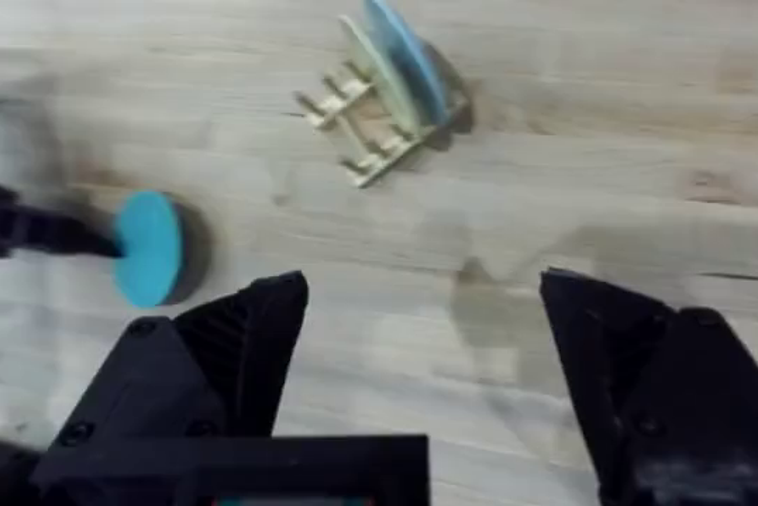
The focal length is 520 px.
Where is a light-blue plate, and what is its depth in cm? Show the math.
Pixel: (147, 227)
Edges: (148, 190), (148, 306)
Size in pixels = 306 - 190 = 116 px
Actual size: about 11.3 cm
Depth = focal length * actual size / size in pixels = 520 * 11.3 / 116 = 50.7 cm
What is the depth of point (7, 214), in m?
0.449
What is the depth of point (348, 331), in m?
0.482
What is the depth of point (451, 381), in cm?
46.1
